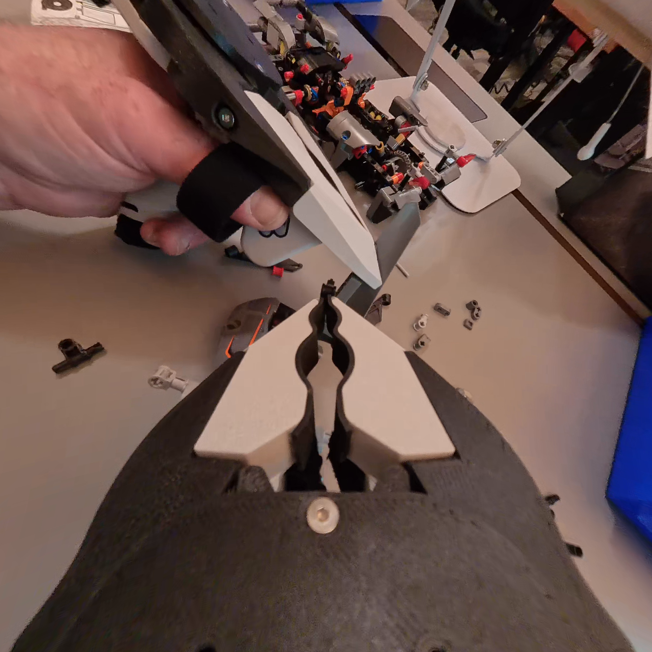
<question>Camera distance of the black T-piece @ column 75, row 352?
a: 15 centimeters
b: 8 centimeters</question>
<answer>a: 15 centimeters</answer>
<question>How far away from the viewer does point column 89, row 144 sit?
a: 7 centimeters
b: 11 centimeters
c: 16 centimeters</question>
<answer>b: 11 centimeters</answer>
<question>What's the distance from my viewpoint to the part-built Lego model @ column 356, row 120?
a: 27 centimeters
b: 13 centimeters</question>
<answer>a: 27 centimeters</answer>
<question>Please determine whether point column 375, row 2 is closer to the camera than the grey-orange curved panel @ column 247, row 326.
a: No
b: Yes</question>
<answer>a: No</answer>
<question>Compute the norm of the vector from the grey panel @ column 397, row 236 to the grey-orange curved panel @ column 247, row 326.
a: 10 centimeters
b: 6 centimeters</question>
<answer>a: 10 centimeters</answer>
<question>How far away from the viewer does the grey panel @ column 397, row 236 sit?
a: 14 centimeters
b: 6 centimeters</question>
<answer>a: 14 centimeters</answer>
